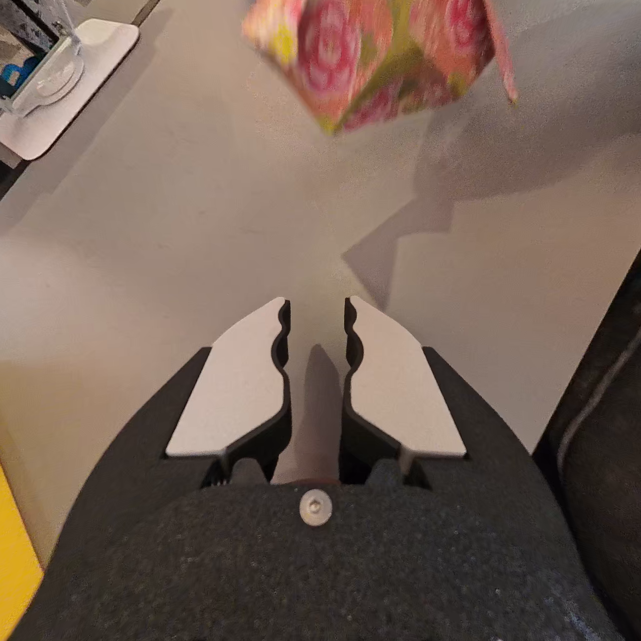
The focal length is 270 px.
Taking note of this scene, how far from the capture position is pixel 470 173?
0.579 ft

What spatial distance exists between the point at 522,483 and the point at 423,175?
7.43 inches

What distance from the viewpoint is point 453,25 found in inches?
4.51

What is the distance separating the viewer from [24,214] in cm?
31.2

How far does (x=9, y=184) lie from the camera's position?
13.39 inches

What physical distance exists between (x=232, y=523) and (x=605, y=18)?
34.1cm

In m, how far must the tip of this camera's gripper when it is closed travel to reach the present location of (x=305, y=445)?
0.085

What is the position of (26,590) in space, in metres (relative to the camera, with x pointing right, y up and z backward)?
(-0.182, -0.167, -0.166)

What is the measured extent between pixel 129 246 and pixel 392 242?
0.235 meters

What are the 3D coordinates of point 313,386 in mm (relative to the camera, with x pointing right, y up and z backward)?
(-4, -41, -167)

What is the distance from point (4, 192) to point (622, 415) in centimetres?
63.1

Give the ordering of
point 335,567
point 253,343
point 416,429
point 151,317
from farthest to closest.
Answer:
point 151,317
point 253,343
point 416,429
point 335,567

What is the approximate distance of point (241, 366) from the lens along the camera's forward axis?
8.5 centimetres

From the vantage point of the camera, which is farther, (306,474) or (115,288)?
(115,288)

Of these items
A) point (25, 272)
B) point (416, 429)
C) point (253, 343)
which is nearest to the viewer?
point (416, 429)

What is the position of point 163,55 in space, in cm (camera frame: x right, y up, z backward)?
(-18.9, 32.0, -32.4)

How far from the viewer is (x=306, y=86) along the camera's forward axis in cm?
11.8

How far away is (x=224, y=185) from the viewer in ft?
0.775

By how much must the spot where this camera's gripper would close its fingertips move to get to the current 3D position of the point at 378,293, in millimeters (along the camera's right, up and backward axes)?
(38, 8, -29)

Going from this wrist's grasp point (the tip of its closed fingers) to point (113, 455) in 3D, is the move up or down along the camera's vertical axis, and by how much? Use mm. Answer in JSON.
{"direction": "down", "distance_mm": 41}

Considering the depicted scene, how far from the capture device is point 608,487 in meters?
0.139

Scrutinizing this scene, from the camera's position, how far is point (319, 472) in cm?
15.3

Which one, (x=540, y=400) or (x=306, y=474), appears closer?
(x=540, y=400)

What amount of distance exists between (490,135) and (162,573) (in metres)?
0.254

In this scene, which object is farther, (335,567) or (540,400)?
(540,400)

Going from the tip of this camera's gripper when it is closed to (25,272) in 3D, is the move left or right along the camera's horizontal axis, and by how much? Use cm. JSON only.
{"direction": "left", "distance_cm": 30.6}

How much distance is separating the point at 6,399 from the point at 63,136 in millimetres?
319
